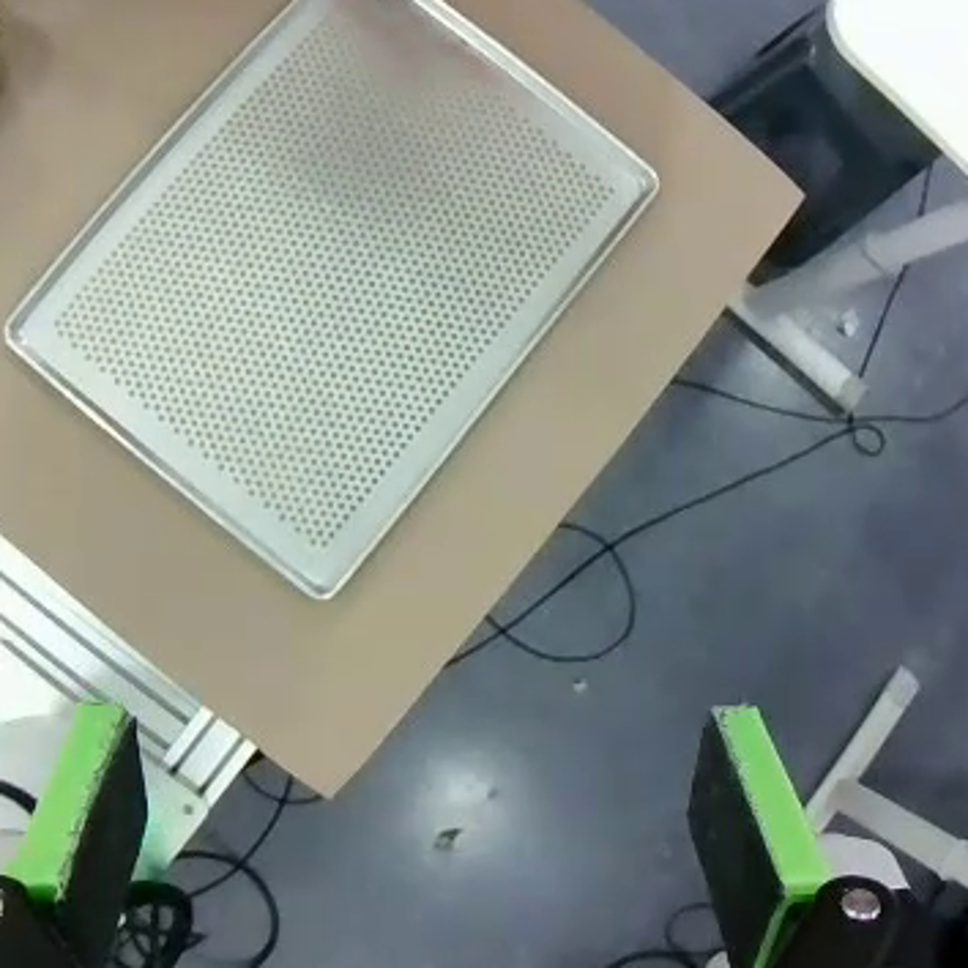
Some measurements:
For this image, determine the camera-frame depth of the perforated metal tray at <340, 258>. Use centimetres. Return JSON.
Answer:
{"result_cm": 71}
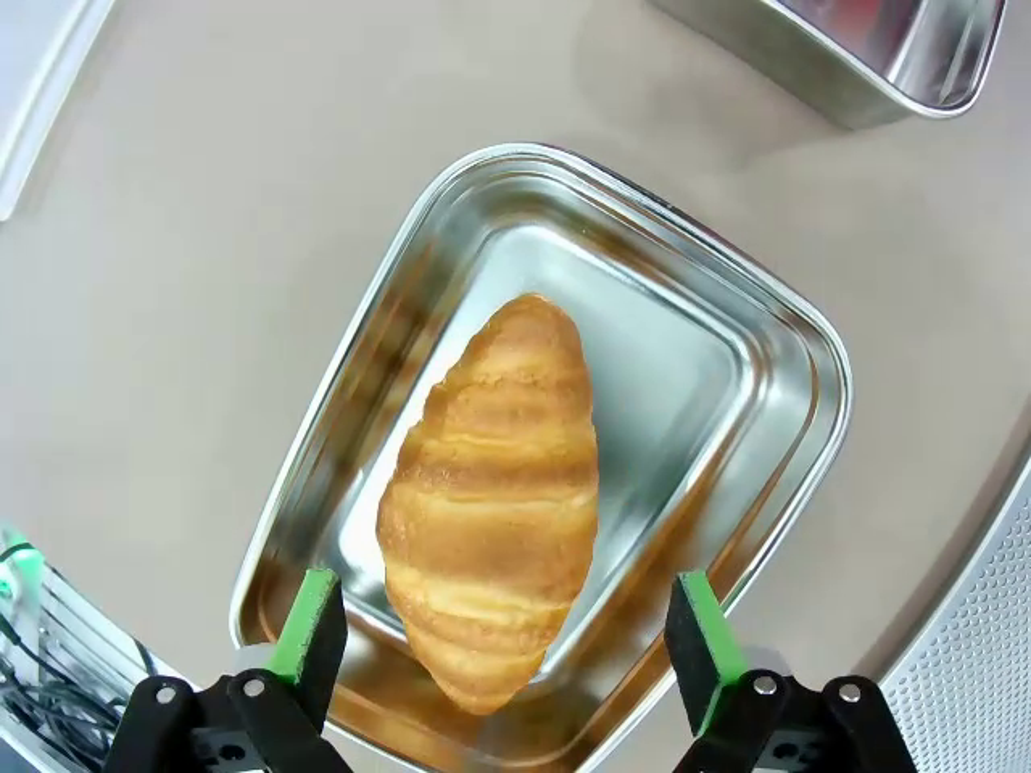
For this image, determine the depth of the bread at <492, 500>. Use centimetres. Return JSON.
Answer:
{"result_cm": 16}
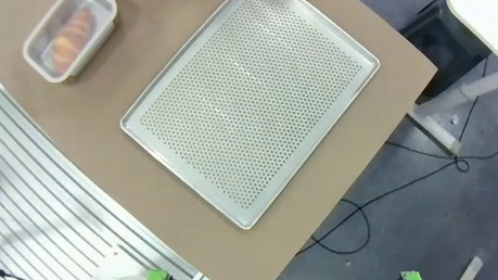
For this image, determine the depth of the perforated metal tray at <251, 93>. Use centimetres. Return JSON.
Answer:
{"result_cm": 71}
